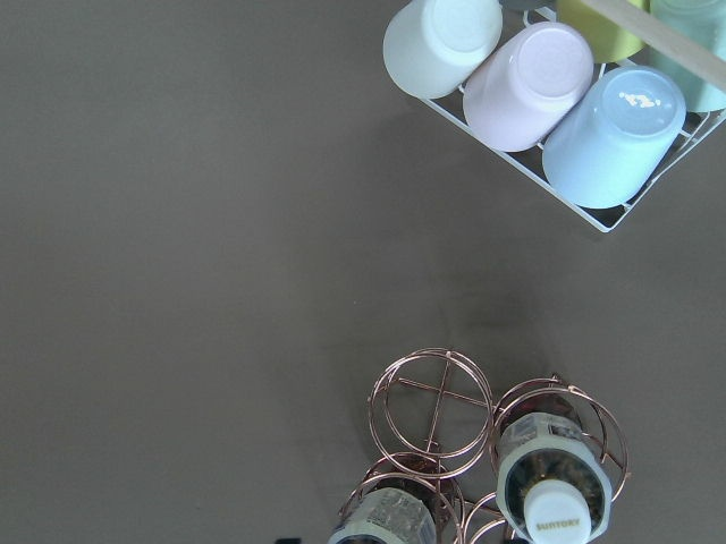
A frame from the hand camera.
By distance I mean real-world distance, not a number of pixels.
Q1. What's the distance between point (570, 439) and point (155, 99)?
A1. about 0.520 m

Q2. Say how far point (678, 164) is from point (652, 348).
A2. about 0.162 m

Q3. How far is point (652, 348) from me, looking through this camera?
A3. about 0.453 m

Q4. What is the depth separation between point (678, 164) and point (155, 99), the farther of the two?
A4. about 0.111 m

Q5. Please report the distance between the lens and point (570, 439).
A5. about 0.345 m

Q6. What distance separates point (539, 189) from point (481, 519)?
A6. about 0.302 m

